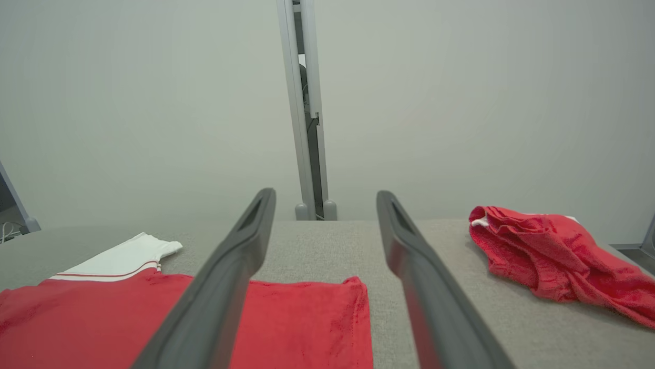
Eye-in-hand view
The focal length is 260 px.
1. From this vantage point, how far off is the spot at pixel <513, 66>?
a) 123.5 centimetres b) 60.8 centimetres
b)
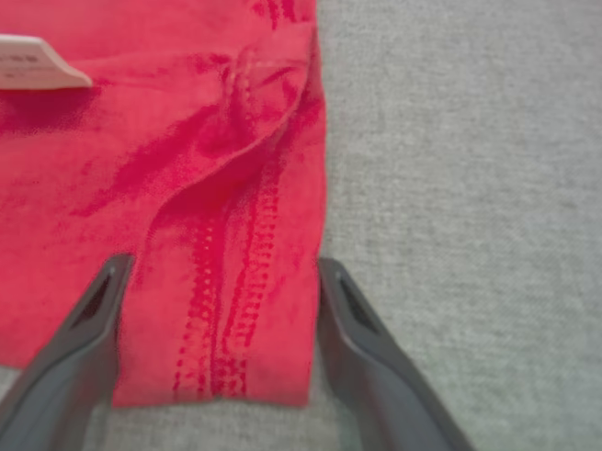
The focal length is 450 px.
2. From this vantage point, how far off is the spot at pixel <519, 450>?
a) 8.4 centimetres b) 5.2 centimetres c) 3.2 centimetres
a)
